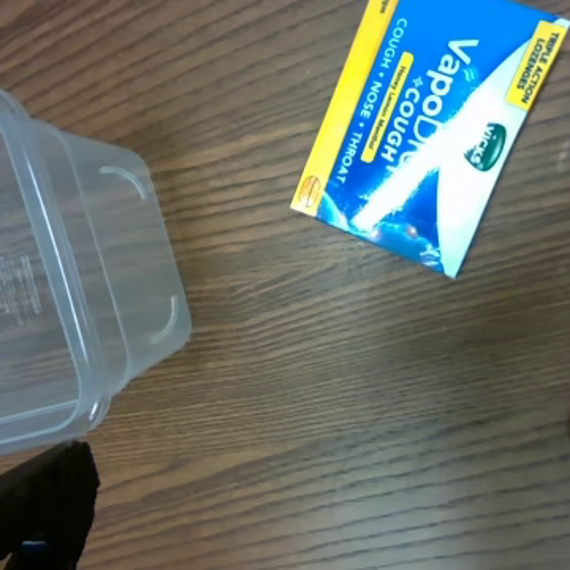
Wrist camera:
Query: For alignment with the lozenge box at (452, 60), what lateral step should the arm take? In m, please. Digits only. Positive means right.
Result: +0.048
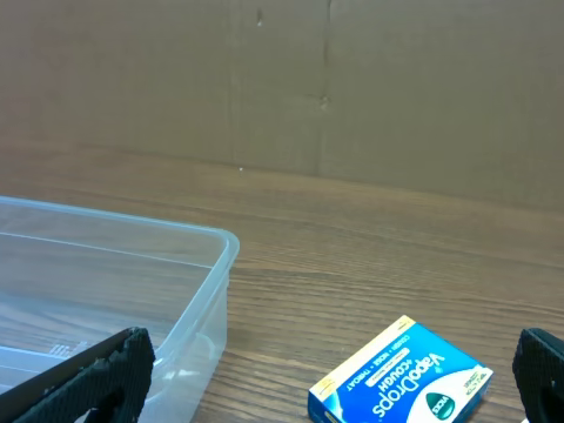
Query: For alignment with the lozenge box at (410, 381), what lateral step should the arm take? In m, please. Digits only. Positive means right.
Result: +0.057
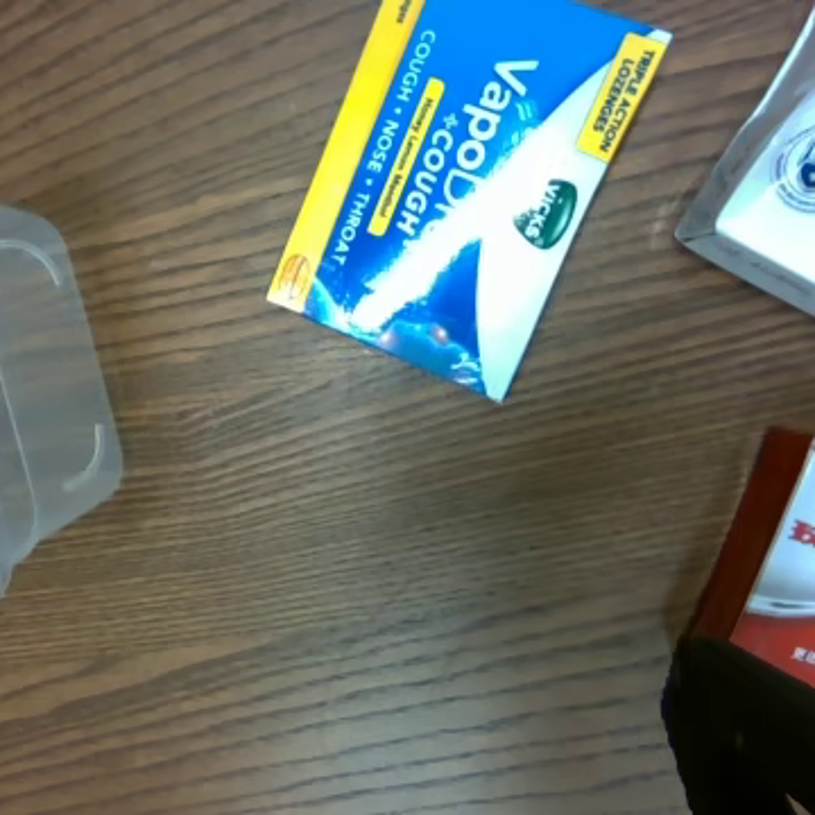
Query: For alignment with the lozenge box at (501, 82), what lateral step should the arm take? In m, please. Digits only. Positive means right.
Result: +0.055
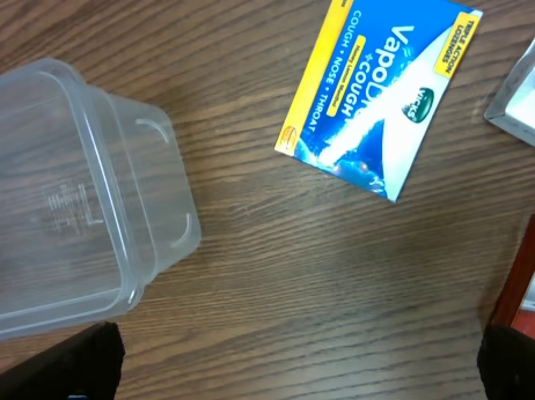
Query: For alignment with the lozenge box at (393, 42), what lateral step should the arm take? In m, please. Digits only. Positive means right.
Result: +0.053
